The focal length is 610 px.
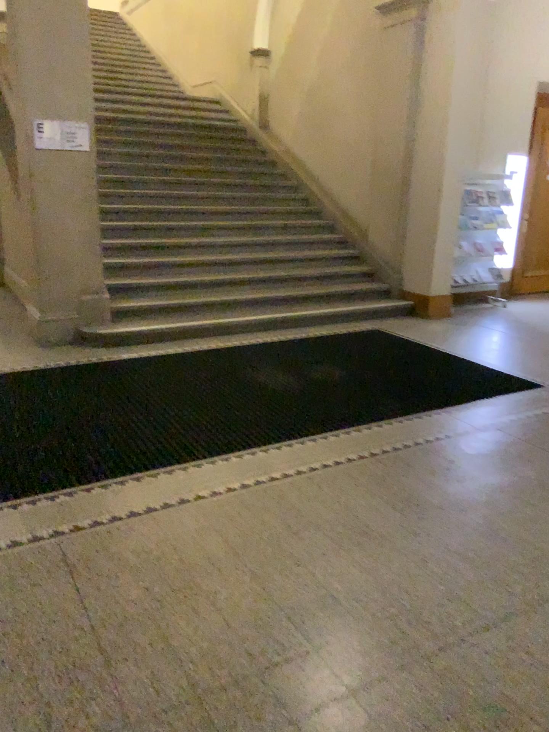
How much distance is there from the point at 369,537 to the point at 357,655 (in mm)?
674

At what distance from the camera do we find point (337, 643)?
6.40ft

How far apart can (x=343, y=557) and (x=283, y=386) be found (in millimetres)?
2036

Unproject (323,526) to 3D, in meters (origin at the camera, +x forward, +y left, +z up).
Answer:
(2.62, -0.21, -0.73)

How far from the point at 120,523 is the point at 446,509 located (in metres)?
1.46

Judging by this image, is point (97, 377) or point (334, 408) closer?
point (334, 408)

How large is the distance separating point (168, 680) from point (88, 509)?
1.07 m

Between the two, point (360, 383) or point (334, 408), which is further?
point (360, 383)

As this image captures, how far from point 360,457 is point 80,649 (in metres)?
1.79

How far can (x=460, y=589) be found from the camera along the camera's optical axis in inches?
88.0

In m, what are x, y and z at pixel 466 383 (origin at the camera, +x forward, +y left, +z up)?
(4.47, -1.42, -0.19)

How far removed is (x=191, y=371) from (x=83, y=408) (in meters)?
1.02

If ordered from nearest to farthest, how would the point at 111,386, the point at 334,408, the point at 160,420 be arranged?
the point at 160,420 < the point at 334,408 < the point at 111,386

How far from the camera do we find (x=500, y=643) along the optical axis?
1978 mm

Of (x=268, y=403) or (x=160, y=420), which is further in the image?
(x=268, y=403)

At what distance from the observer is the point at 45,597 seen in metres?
2.12

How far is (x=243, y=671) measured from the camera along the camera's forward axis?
1826 mm

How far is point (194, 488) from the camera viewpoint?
289 centimetres

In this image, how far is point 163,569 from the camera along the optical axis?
90.4 inches

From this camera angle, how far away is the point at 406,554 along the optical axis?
243 centimetres

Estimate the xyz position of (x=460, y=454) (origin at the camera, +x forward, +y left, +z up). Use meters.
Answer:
(3.34, -1.03, -0.53)

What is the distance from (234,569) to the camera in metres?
2.31

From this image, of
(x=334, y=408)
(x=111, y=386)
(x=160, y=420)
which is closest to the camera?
(x=160, y=420)
